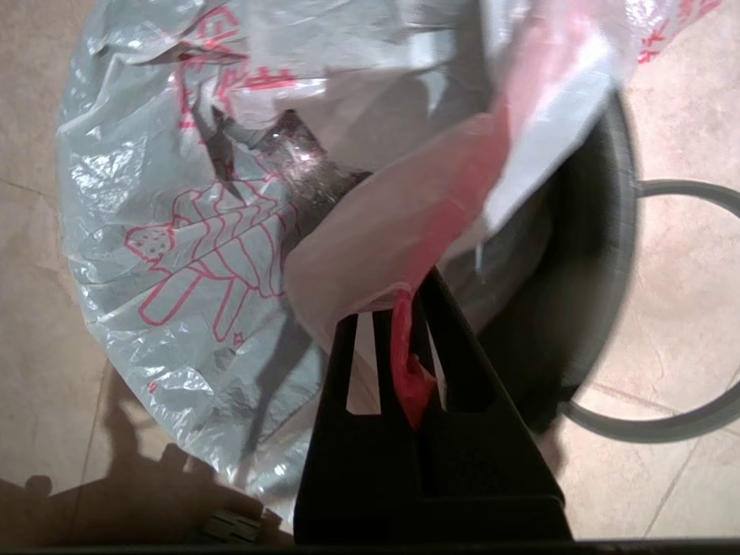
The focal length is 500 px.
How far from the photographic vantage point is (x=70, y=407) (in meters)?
0.558

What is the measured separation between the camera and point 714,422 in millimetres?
497

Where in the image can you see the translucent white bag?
[166,255]

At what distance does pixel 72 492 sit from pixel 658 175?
0.721m

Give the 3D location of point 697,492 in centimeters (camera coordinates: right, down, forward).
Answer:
(34.4, 22.7, 52.8)

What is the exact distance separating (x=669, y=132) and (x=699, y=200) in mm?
69

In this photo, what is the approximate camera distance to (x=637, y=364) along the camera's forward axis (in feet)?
1.658

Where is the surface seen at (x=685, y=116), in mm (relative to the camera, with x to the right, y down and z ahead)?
(274, -140, 439)

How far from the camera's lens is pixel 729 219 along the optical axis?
18.03 inches

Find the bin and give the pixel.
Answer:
(582, 255)

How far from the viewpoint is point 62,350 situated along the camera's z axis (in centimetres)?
54.4

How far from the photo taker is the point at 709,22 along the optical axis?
41.8cm

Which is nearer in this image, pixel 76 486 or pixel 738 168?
pixel 738 168

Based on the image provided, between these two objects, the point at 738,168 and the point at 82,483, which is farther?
the point at 82,483

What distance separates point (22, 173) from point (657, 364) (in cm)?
67.8

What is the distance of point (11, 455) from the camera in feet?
1.883

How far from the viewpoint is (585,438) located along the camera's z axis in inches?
20.74

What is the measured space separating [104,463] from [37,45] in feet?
1.508
